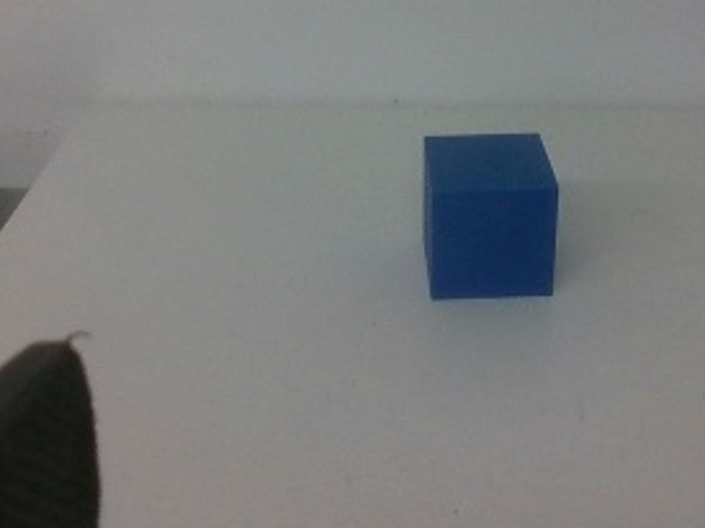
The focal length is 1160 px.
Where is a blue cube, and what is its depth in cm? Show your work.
Location: (490, 212)
Edges: (489, 134), (493, 296)
Size in the image = √((493 − 489)² + (296 − 134)²) = 162 px
Real size ≈ 6.6 cm
Distance from the camera = focal length × real size ÷ size in the image = 1160 × 6.6 ÷ 162 = 47.3 cm
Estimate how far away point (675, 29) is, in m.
0.62
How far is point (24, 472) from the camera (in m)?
0.10
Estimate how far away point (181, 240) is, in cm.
50.8
